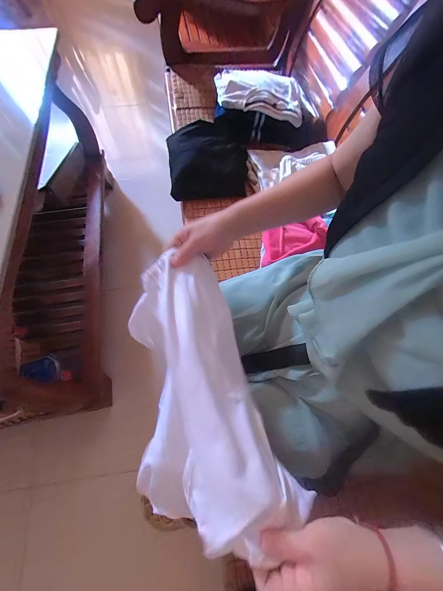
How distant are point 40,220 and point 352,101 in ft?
3.617

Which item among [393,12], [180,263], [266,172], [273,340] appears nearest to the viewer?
[180,263]

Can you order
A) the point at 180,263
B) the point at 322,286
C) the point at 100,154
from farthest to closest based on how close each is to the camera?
the point at 100,154 → the point at 180,263 → the point at 322,286

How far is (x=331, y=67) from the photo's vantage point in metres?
0.867

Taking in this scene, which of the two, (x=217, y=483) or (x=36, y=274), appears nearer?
(x=217, y=483)

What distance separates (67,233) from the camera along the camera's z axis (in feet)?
2.889

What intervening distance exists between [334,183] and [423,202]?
0.792ft

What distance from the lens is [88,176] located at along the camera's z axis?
101.0 cm

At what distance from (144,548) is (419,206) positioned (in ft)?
4.642

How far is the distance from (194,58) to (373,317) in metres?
1.544

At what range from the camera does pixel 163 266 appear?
1.196 ft

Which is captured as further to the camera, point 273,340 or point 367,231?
point 273,340

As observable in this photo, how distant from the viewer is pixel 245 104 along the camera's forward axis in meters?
0.727

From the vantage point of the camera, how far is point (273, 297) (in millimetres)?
420

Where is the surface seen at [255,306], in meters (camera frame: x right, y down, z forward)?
(0.059, 0.020, 0.429)

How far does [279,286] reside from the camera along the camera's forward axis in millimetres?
426

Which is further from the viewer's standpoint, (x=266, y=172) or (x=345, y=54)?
(x=345, y=54)

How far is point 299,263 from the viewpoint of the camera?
0.441m

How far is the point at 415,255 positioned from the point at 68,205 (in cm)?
112.9

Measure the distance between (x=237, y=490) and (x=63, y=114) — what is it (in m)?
1.188

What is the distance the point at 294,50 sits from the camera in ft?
2.976

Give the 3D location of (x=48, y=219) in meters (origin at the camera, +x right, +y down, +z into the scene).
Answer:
(-0.654, -0.288, 0.918)

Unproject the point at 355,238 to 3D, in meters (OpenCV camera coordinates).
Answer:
(0.109, -0.046, 0.197)
